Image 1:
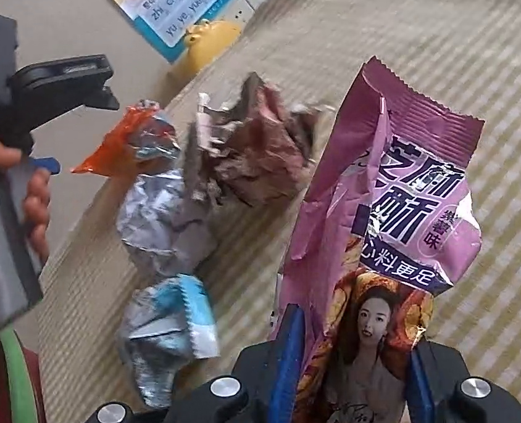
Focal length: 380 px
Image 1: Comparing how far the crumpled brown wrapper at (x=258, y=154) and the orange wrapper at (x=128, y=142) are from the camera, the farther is the orange wrapper.
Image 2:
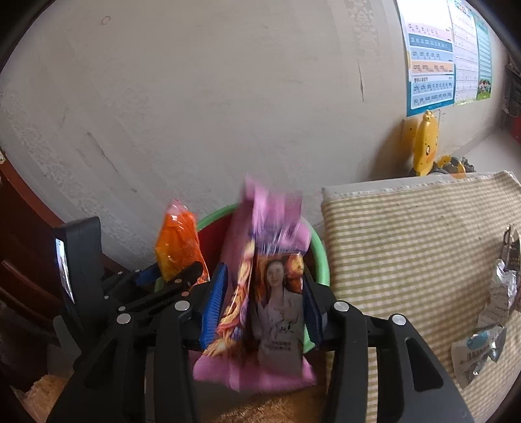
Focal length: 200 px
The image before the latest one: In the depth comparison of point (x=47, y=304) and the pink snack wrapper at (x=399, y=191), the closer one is the pink snack wrapper at (x=399, y=191).
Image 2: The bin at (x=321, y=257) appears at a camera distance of 21.6 centimeters.
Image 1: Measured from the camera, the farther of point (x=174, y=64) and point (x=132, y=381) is point (x=174, y=64).
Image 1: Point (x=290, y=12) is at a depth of 36.8 centimeters.
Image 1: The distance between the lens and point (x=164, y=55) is 69.8 centimeters.
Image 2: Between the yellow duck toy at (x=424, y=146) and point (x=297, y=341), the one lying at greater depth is the yellow duck toy at (x=424, y=146).
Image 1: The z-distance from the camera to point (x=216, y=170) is 19.3 centimeters.
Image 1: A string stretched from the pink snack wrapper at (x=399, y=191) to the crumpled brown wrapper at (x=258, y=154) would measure 9.4 centimeters.
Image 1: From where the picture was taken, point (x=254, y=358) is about 9.2 centimeters away.
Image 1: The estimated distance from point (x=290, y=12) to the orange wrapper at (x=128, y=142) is 21.4 centimeters.
